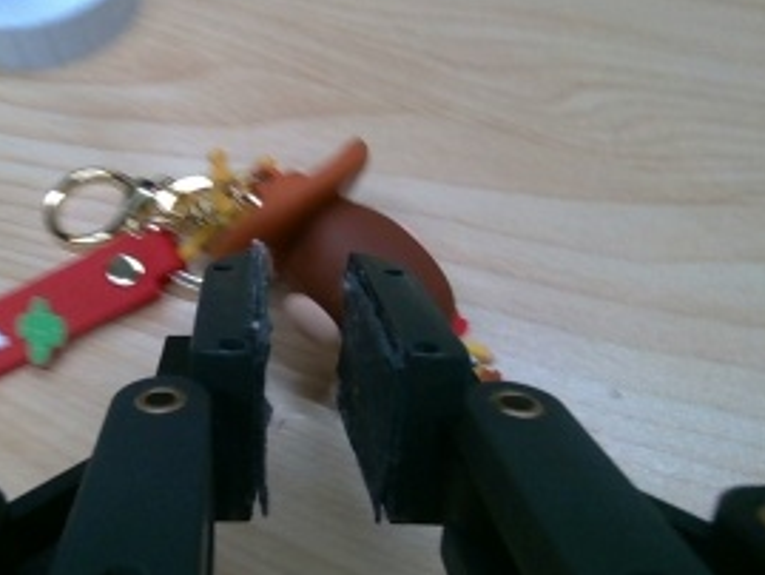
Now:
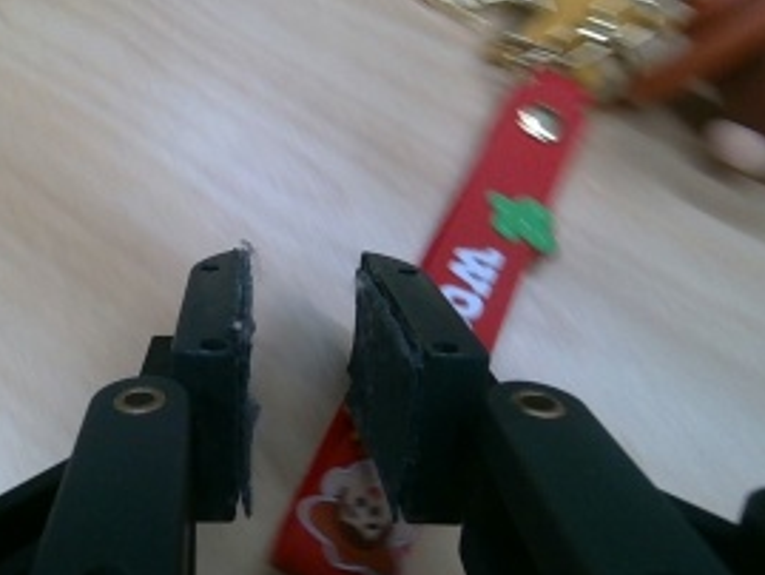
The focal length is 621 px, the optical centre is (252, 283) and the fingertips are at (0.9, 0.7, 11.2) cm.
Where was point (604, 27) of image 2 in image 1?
[200, 210]
